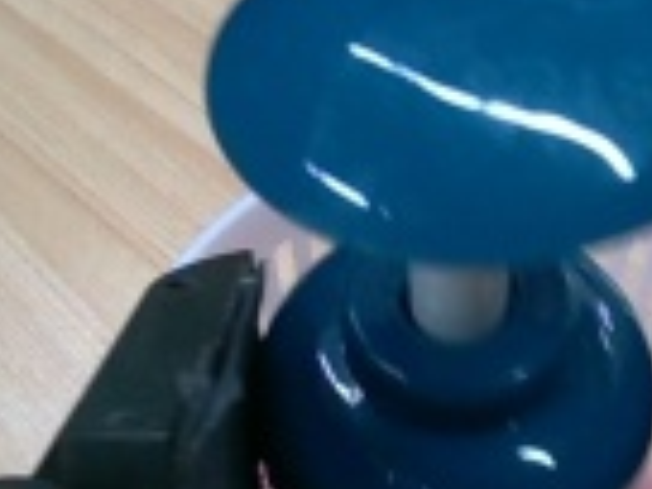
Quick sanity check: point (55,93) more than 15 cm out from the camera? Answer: Yes.
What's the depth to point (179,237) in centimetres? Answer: 28.0 cm.
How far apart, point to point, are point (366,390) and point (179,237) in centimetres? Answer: 20.1 cm.
